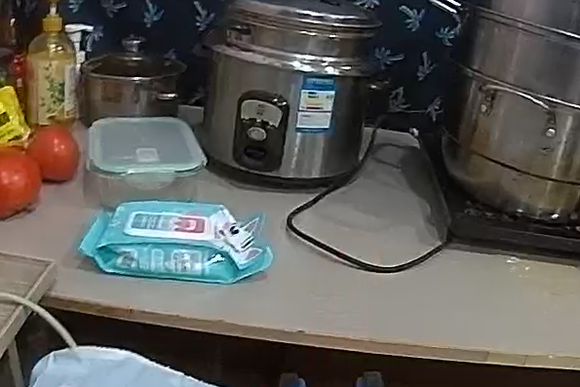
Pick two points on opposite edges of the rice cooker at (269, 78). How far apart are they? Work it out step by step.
Physical size ≈ 23.1 cm
Edges: (209, 68), (372, 97)
Size in pixels = √((372 − 209)² + (97 − 68)²) = 166 px
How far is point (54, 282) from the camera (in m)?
0.569
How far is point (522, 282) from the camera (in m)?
0.725
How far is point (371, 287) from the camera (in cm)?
65.7
